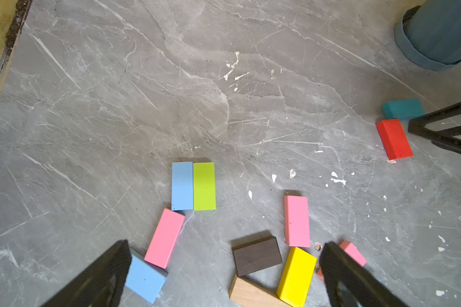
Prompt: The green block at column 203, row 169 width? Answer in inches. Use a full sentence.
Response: In reality, the green block at column 203, row 169 is 1.2 inches wide.

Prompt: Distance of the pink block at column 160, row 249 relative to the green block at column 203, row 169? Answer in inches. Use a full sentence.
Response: A string stretched from the green block at column 203, row 169 to the pink block at column 160, row 249 would measure 4.2 inches.

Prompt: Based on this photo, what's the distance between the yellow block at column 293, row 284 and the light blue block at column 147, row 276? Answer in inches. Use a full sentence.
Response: As the crow flies, the yellow block at column 293, row 284 to the light blue block at column 147, row 276 is 7.0 inches.

